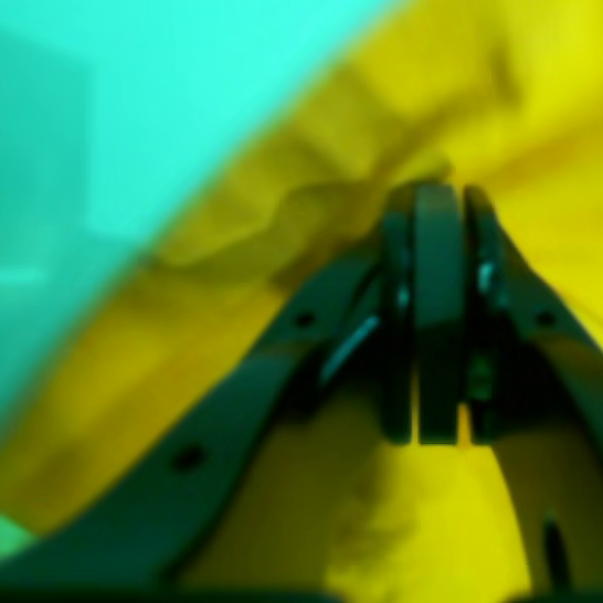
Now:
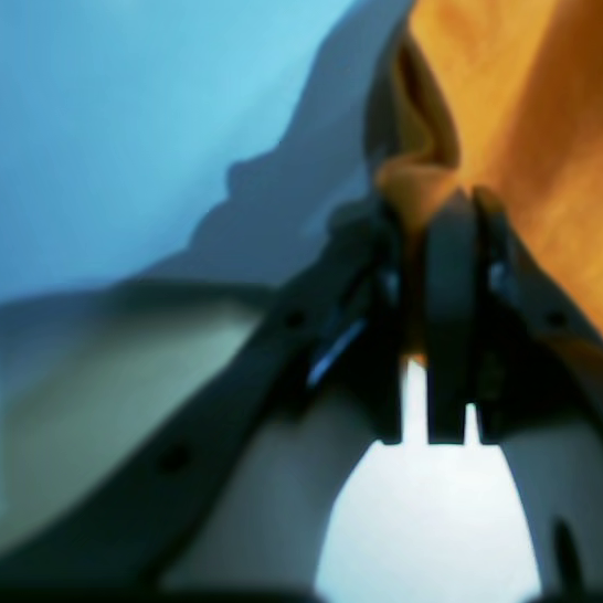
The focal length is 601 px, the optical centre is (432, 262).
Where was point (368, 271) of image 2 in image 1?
on the gripper
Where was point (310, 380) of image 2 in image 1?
on the gripper
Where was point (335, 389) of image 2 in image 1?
on the gripper
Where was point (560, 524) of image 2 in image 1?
on the gripper
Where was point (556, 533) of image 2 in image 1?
on the gripper
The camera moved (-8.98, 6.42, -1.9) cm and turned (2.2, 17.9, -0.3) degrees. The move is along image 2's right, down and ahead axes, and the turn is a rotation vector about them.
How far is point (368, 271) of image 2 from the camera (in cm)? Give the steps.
Same point in image 1: it moves with the camera, so can't triangulate
Depth: about 9.4 cm
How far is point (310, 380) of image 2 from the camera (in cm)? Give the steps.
Same point in image 1: it moves with the camera, so can't triangulate
Depth: about 7.6 cm
